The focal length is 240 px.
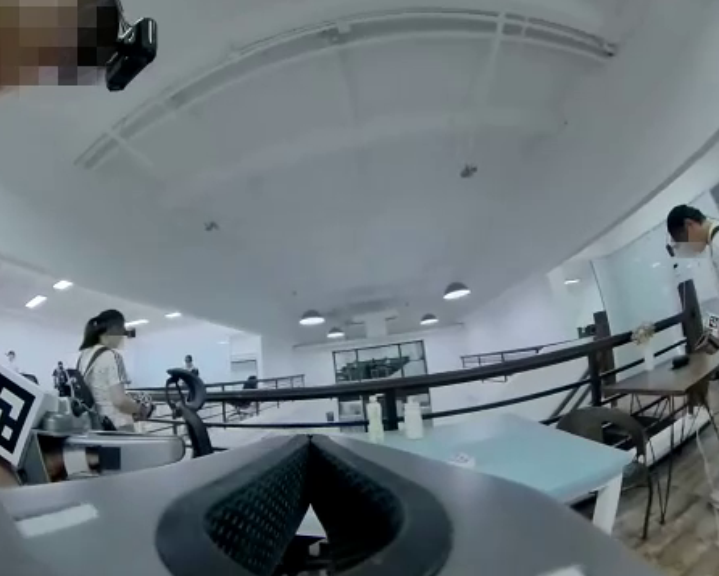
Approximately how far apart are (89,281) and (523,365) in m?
4.339

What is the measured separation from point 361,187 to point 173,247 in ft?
9.842

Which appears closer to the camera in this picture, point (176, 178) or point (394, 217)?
point (176, 178)

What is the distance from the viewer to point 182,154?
2.195 meters

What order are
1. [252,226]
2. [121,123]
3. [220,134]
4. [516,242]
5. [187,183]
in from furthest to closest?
[516,242] > [252,226] > [187,183] > [220,134] > [121,123]

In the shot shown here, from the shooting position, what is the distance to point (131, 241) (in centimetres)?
236.4

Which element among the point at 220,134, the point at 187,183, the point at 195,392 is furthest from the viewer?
the point at 187,183

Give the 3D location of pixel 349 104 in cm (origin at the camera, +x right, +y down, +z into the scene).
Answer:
(-3.8, -194.5, 230.7)

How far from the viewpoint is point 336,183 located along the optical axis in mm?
3403

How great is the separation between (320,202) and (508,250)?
3832mm

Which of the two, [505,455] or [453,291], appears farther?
[453,291]

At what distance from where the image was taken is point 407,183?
3644 millimetres

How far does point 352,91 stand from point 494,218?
12.255ft

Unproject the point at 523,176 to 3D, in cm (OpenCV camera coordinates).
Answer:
(280.1, -187.9, 376.0)

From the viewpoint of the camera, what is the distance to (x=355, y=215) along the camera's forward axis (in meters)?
4.184

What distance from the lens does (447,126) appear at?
276.8 centimetres

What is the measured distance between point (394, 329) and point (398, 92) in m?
6.381

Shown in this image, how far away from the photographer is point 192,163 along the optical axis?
236.5cm

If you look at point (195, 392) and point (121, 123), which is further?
point (121, 123)

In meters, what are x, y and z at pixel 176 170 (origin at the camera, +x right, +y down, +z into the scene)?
(-2.160, -1.524, 2.346)

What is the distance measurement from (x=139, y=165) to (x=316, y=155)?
2.159 meters

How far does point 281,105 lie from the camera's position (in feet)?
6.983

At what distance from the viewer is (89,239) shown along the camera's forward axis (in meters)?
1.815
